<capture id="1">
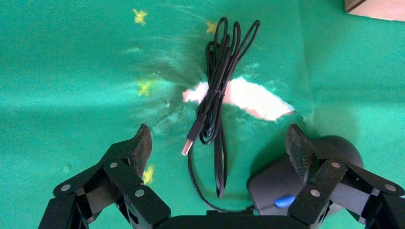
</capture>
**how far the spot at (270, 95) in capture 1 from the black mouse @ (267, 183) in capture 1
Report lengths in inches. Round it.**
4 inches

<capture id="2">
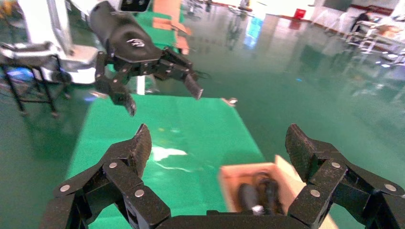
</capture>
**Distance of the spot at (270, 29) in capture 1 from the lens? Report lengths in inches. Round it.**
The depth is 9 inches.

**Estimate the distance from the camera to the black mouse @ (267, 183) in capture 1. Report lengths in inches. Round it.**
The black mouse @ (267, 183) in capture 1 sits about 8 inches away.

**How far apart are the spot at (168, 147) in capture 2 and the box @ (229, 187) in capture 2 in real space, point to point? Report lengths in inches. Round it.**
Roughly 9 inches in a straight line.

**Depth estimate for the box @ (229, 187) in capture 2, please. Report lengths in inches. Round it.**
It's about 24 inches away.

